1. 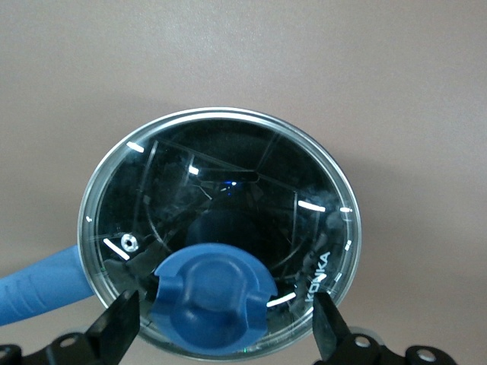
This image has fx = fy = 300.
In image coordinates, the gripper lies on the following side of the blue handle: right.
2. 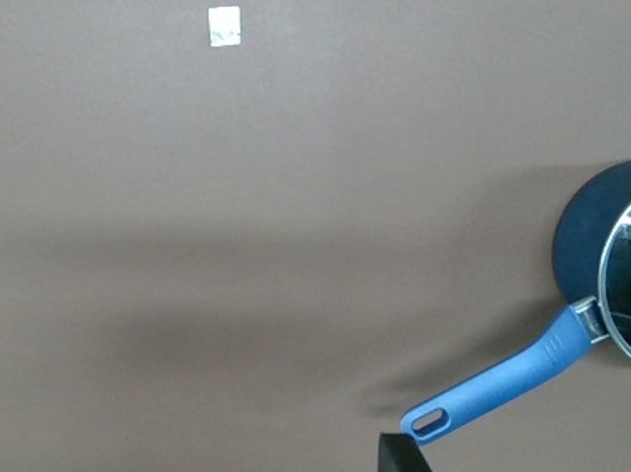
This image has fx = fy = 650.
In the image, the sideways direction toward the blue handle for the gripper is right.
